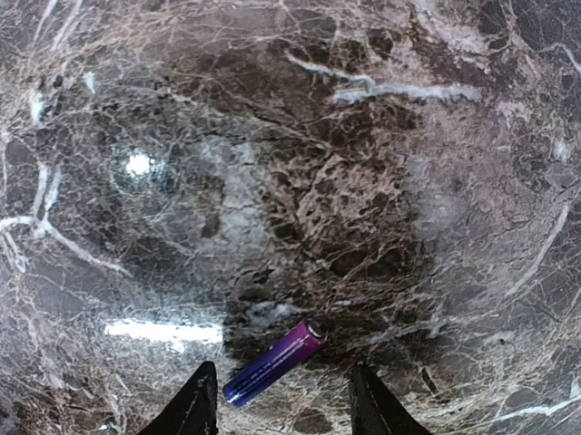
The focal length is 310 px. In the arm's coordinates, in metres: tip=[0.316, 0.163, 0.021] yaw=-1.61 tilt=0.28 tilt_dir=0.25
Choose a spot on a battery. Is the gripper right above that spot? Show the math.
Battery: pixel (307, 335)
Where the gripper would land: (283, 376)
Offset right in the image ≈ 0.008 m
Offset up in the image ≈ 0.016 m
Image right, in the arm's axes = (cos(yaw), sin(yaw)) = (cos(-1.61), sin(-1.61)) = (-0.039, -0.999)
Image up, in the arm's axes = (-sin(yaw), cos(yaw)) = (0.999, -0.039)
Move = offset right · image right + offset up · image up = 0.008 · (-0.039, -0.999) + 0.016 · (0.999, -0.039) = (0.016, -0.009) m
Target = tip + move = (0.316, 0.163) + (0.016, -0.009) = (0.332, 0.154) m
Length of the move = √(0.016² + (-0.009)²) = 0.018 m
Lined up (within 0.02 m)? 0.018 < 0.02, so yes
